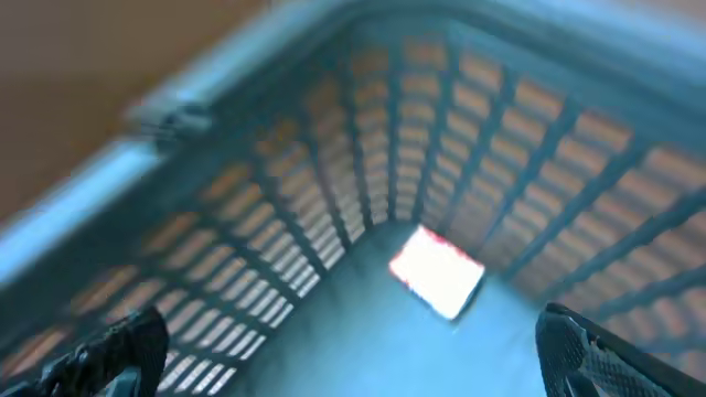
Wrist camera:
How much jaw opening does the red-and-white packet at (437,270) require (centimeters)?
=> Approximately 7.5 cm
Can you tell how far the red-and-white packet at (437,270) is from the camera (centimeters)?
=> Approximately 33.6 cm
